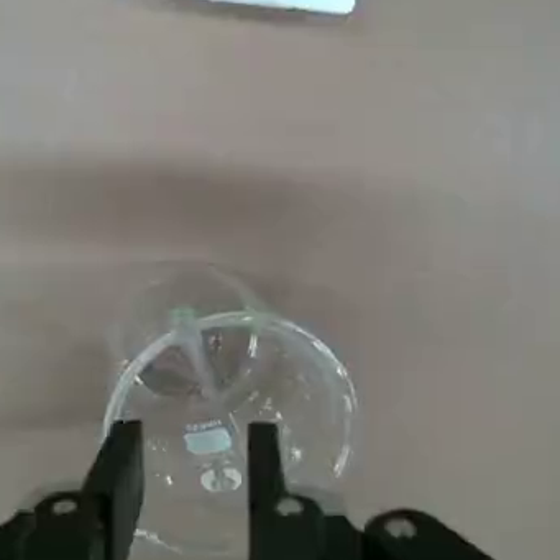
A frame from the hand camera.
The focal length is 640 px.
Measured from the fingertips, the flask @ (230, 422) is thirteen centimetres away.
